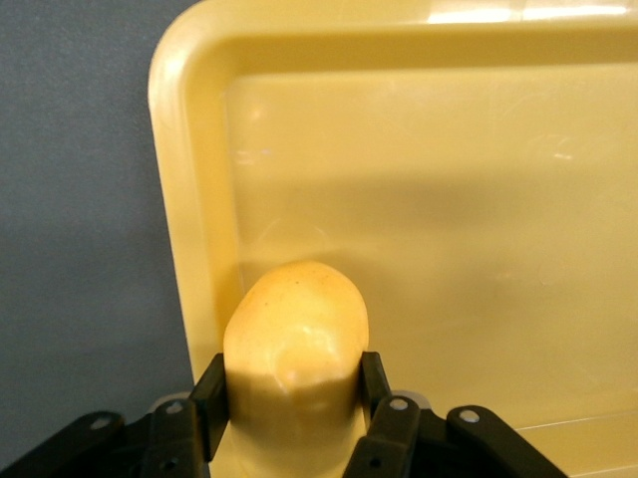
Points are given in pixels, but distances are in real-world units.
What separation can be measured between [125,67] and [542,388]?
0.941ft

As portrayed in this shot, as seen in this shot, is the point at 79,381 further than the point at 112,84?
Yes

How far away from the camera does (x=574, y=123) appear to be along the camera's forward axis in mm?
197

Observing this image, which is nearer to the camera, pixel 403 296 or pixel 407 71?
pixel 407 71

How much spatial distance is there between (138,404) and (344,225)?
148mm

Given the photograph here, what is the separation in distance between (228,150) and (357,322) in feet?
0.313

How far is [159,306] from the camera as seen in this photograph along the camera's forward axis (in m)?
0.195

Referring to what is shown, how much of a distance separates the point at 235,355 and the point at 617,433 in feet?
0.849

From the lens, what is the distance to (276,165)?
0.594 ft

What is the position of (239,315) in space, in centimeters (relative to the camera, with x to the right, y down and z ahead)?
(-3.3, 2.9, 15.5)

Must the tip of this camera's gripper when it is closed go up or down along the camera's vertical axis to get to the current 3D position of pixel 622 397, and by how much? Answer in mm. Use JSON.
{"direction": "down", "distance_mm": 38}

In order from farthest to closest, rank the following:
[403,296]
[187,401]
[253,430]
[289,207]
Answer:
1. [403,296]
2. [289,207]
3. [253,430]
4. [187,401]

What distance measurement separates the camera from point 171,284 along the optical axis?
0.193 meters

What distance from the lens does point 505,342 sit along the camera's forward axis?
0.225 meters

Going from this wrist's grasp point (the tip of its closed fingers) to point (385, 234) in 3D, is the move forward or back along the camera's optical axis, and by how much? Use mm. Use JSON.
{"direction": "forward", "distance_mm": 34}

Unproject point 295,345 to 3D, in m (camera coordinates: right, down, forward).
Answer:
(-0.010, 0.037, 0.142)

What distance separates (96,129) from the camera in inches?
6.73

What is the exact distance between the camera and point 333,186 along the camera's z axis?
0.188 m

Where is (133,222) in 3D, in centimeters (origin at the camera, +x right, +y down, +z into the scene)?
(-9.0, -1.0, 18.3)

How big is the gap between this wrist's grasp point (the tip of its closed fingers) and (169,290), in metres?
0.082

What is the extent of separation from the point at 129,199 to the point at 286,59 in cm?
9.6

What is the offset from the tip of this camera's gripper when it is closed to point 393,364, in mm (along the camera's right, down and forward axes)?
(51, 7, 54)

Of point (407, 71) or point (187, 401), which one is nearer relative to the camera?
point (187, 401)

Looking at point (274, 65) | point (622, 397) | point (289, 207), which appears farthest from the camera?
point (622, 397)

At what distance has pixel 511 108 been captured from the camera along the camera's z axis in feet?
0.626

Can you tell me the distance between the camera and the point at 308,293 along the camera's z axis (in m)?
0.154

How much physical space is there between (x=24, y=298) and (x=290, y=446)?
14.8 centimetres
